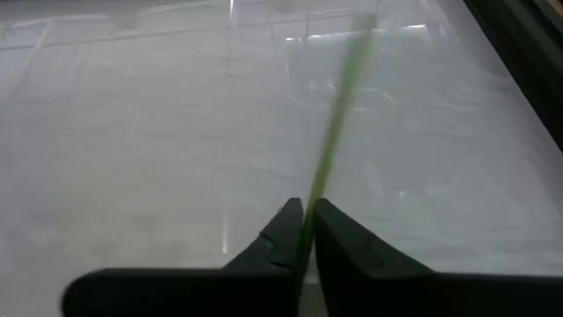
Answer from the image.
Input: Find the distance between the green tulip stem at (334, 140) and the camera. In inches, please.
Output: 5.1 in.
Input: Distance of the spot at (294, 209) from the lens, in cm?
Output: 9.3 cm.
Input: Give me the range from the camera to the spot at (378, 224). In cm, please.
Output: 11.0 cm.
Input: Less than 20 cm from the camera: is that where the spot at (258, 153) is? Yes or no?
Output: Yes.
